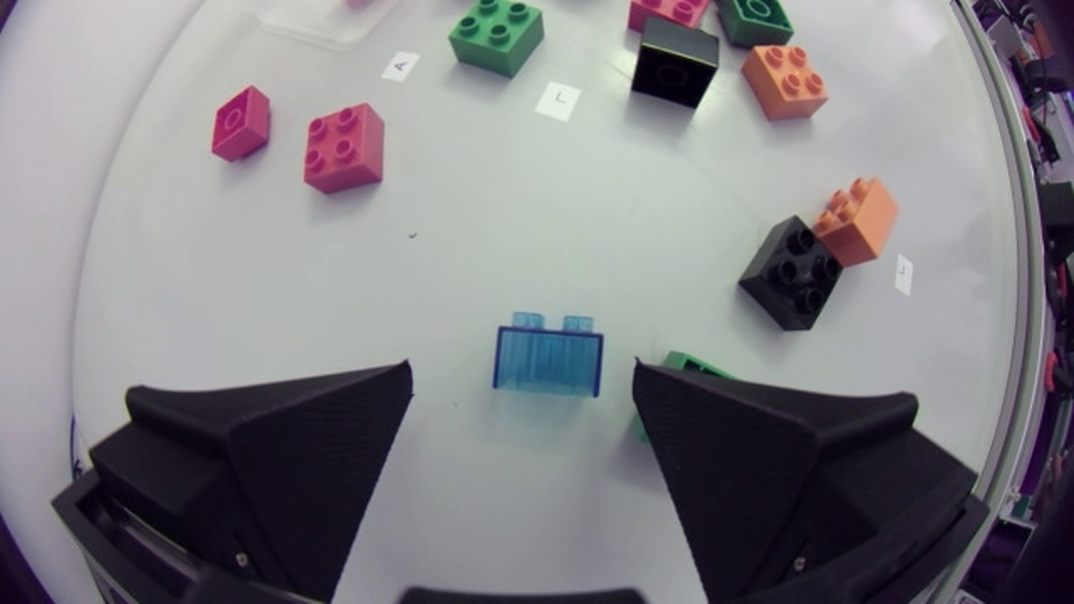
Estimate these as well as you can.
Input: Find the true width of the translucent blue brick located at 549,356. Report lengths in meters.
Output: 0.019 meters.
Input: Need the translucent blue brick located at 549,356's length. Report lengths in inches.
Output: 1.2 inches.
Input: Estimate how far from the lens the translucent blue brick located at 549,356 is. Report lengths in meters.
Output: 0.108 meters.
